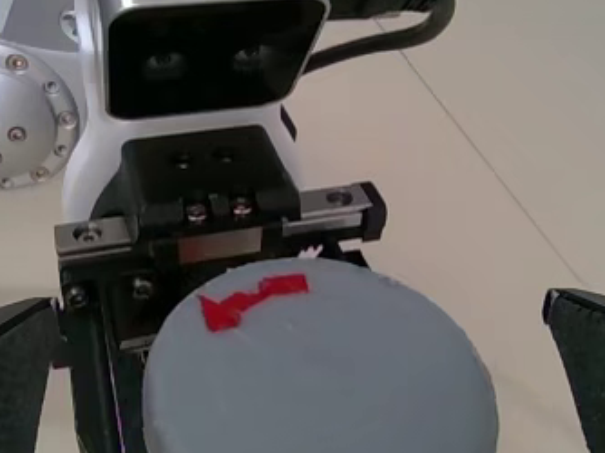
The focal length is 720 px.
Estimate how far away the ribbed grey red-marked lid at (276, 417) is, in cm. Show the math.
True size ≈ 4.3 cm
Edges: (145, 417), (497, 417)
Size in pixels = 497 - 145 = 352 px
Depth = focal length * true size / size in pixels = 720 * 4.3 / 352 = 8.8 cm
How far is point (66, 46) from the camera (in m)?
0.21
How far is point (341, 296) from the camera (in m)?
0.10
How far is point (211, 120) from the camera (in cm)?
16.1
